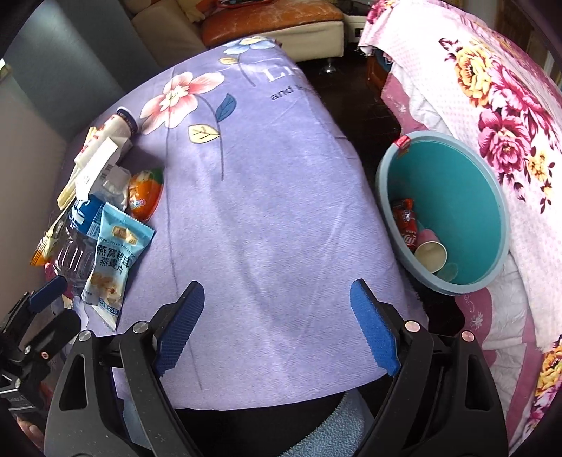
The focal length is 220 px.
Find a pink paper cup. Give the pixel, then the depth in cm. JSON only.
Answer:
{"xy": [430, 249], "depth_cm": 34.8}

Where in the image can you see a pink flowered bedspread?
(509, 105)

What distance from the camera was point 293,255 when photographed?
6.81 inches

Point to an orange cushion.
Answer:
[270, 17]

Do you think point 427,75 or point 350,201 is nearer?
point 350,201

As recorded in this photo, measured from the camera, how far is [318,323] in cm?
15.2

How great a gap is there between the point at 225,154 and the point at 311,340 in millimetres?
197

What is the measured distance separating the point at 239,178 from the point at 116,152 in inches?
5.39

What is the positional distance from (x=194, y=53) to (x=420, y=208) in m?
1.014

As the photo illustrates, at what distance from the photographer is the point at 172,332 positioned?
0.239ft

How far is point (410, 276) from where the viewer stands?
0.695 ft

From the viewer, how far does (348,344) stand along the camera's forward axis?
0.467 ft

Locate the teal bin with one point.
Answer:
(463,197)

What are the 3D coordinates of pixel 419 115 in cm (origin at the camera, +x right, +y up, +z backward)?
(35.7, 28.0, -40.4)

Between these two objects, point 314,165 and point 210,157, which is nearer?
point 314,165

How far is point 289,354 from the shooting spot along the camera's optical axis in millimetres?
147

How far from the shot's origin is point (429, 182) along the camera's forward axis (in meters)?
0.328

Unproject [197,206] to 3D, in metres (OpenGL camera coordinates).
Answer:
(-0.081, 0.020, -0.205)

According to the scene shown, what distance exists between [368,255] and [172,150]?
25.3cm

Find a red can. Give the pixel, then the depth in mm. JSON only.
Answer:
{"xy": [407, 225], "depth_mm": 377}

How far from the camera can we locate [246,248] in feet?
0.594

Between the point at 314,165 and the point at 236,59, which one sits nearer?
the point at 314,165
